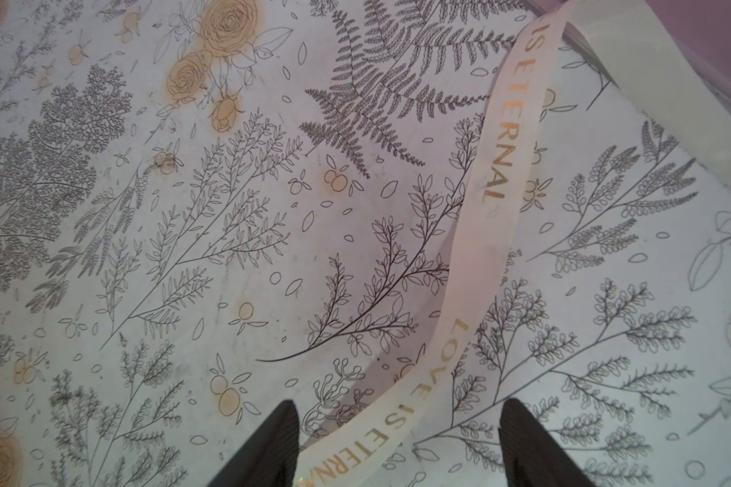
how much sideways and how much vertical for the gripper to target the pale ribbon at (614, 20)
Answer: right: 0.099m, then up: 0.105m
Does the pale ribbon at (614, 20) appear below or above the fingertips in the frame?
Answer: above
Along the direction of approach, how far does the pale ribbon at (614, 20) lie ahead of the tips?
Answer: about 0.107m
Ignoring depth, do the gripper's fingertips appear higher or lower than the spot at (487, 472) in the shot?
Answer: higher
